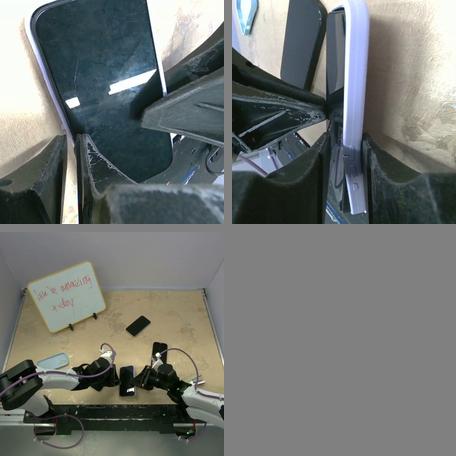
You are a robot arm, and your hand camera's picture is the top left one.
how much further does the gripper need to advance to be level with the phone at x=99, y=73
Report lengths in inches. No need to be exact.
Answer:
Around 1 in.
Must the end effector translate rightward to align with the phone at x=99, y=73?
Answer:
Yes.
